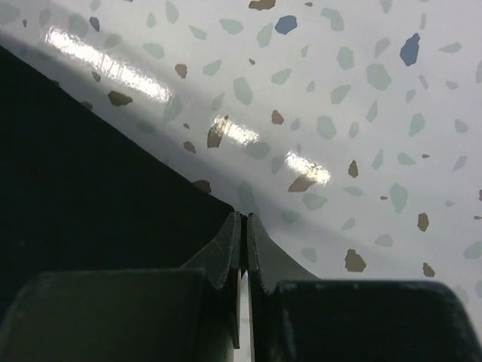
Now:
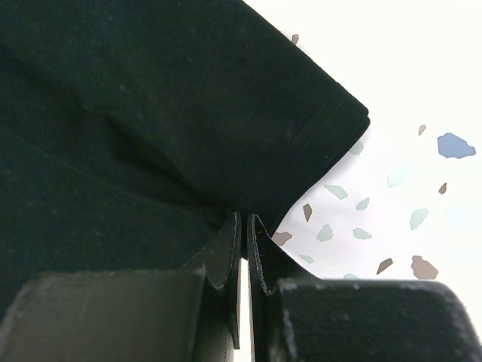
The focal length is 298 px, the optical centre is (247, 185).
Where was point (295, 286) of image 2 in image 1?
on the gripper
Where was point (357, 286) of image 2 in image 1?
on the gripper
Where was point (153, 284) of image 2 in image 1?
on the gripper
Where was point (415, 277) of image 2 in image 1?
on the gripper
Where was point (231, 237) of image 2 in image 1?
on the gripper
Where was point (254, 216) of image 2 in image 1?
on the gripper
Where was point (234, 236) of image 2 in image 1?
on the gripper
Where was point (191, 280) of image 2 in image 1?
on the gripper
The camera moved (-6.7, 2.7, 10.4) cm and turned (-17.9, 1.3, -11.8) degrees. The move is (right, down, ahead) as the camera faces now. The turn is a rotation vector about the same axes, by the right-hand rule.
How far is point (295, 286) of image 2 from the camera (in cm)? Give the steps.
In image 1: it moves with the camera, so can't triangulate
Estimated depth: about 3.3 cm
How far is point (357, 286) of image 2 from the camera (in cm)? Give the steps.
In image 1: it moves with the camera, so can't triangulate
Estimated depth: about 3.3 cm
